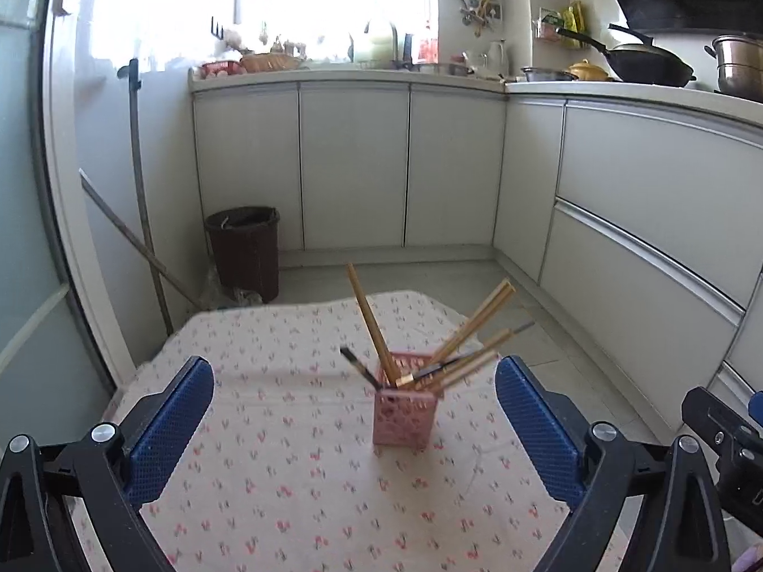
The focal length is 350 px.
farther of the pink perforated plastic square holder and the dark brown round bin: the dark brown round bin
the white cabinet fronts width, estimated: 0.390 meters
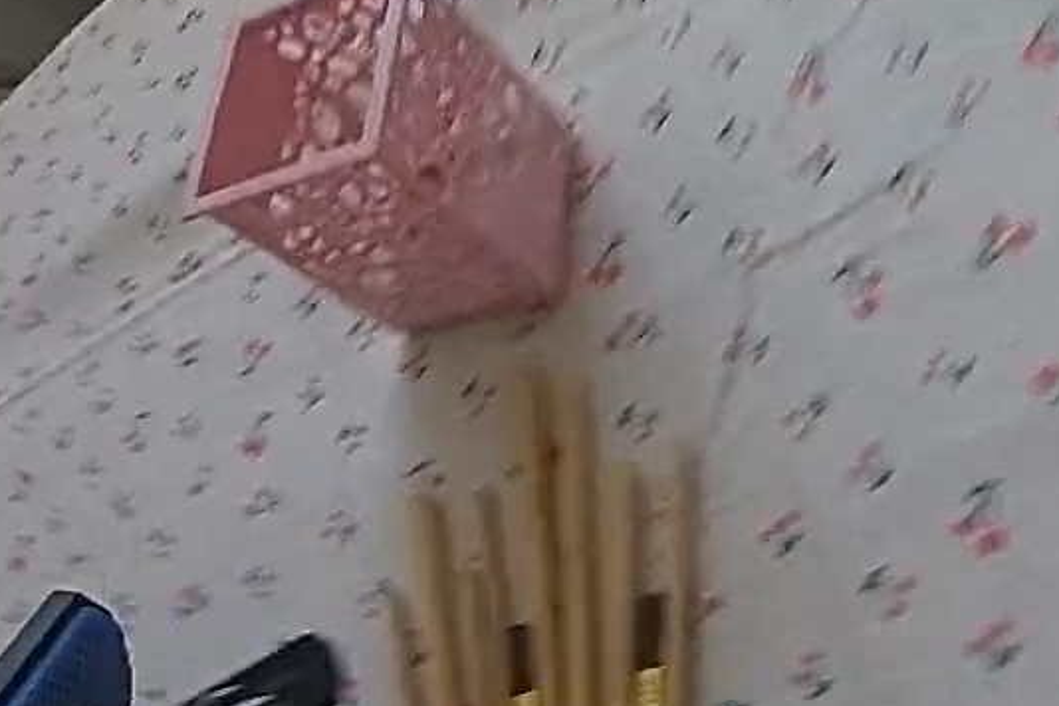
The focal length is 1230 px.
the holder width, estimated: 0.129 meters
